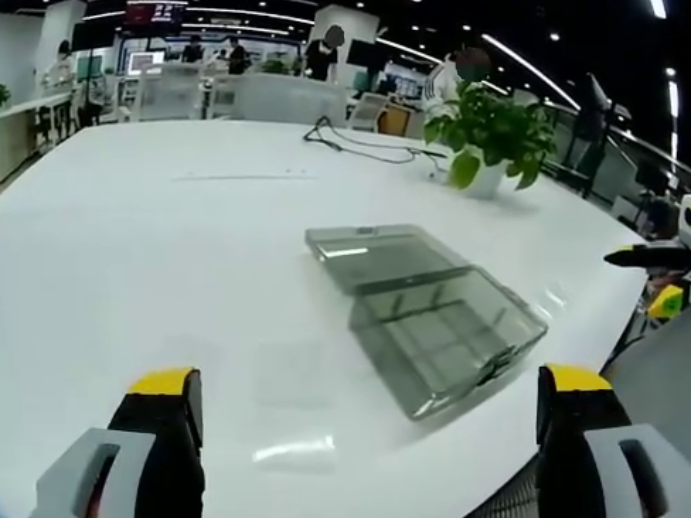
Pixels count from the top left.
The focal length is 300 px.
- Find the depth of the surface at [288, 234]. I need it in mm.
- 395mm
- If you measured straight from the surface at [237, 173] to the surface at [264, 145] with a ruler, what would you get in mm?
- 261mm
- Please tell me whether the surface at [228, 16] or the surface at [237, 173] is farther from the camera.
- the surface at [228, 16]
